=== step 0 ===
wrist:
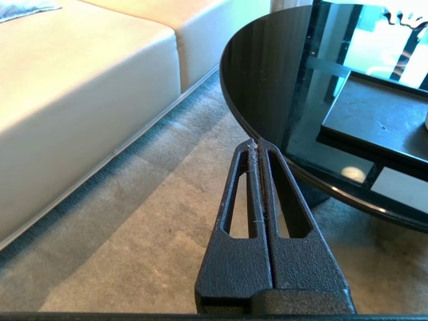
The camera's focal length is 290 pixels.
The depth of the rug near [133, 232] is thirty-six inches.
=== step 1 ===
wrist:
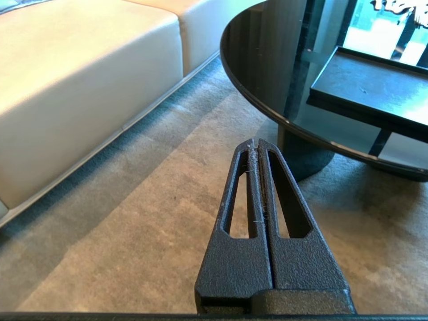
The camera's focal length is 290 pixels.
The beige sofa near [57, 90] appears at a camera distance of thirty inches.
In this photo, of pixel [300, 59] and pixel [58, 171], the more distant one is pixel [58, 171].
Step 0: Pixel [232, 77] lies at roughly twenty-seven inches from the camera.
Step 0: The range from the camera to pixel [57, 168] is thirty-one inches.
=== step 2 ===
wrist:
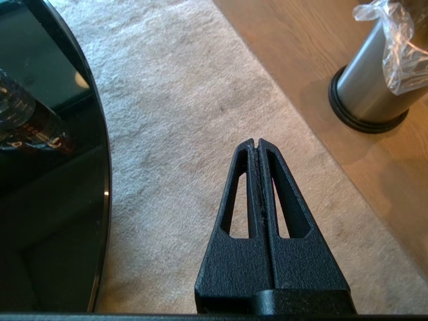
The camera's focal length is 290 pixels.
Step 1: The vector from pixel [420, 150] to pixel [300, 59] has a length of fifteen inches.
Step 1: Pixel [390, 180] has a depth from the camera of forty inches.
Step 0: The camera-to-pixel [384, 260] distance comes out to thirty-two inches.
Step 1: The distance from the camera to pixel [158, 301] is thirty inches.
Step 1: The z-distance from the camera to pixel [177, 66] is forty-seven inches.
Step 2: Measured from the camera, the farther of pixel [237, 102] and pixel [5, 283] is pixel [237, 102].
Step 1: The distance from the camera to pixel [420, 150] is twenty inches.
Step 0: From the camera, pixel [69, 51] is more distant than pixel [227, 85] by six inches.
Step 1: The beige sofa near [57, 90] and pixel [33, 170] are nine inches apart.
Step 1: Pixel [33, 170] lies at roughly thirty-two inches from the camera.
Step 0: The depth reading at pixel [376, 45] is thirty-two inches.
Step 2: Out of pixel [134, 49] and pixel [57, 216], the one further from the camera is pixel [134, 49].
